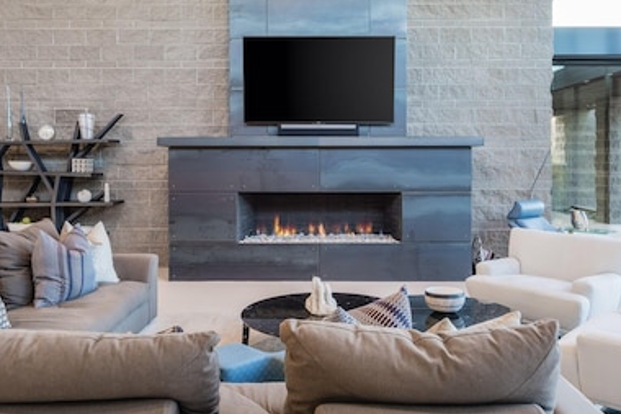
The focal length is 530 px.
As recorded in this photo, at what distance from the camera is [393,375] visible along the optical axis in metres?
1.17

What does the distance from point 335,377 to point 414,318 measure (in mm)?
1758

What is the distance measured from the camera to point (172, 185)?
4.96m

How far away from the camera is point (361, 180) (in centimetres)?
493

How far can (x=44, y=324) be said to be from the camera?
2537 millimetres

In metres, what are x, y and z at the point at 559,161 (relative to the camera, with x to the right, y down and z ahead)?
(2.70, -0.51, 5.75)

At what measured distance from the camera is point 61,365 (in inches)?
46.0

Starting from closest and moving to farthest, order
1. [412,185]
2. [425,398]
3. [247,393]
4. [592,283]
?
1. [425,398]
2. [247,393]
3. [592,283]
4. [412,185]

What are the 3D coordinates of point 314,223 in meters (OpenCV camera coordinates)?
(0.04, 0.15, 5.43)

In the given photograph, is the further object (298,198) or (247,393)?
(298,198)

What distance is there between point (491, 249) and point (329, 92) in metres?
2.29

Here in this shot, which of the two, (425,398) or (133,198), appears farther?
(133,198)

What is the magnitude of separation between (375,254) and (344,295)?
5.48 feet

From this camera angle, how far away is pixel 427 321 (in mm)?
2790

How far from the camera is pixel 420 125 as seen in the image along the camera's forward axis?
5408 mm

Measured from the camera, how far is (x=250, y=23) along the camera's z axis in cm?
506

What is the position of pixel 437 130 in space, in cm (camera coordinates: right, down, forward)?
(130, -80, 542)

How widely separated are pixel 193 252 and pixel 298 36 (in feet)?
7.46

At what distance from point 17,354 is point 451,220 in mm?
4274

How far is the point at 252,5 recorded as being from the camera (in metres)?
5.05

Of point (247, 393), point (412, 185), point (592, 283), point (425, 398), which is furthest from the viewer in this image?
point (412, 185)

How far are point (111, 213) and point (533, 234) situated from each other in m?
4.01

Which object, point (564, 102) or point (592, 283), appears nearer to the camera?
point (592, 283)
